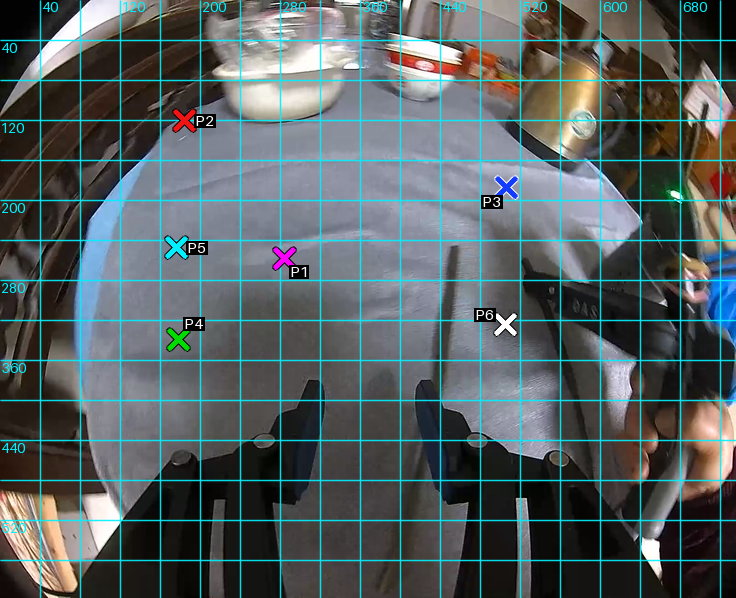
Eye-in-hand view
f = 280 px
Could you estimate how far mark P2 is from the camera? 29.0 cm
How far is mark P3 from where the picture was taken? 28.5 cm
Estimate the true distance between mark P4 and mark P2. 38.0 cm
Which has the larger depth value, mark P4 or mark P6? mark P6
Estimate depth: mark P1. 20.1 cm
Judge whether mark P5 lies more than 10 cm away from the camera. yes
